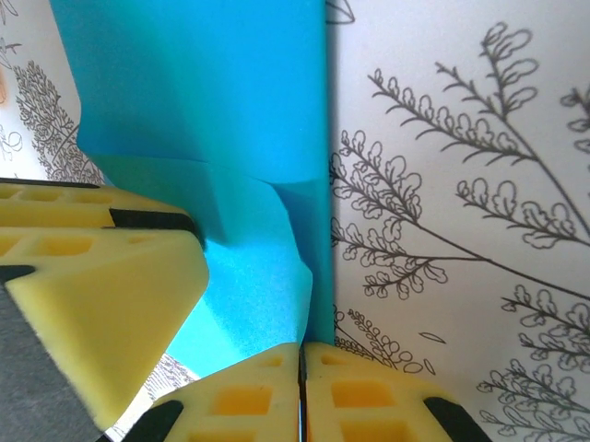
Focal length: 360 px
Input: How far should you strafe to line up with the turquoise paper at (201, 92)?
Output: left by 0.9in
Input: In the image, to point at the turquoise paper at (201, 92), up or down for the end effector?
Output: up
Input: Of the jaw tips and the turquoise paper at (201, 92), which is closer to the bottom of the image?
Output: the jaw tips
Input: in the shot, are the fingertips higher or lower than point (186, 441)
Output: higher
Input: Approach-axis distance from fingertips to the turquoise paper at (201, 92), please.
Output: around 0.5in
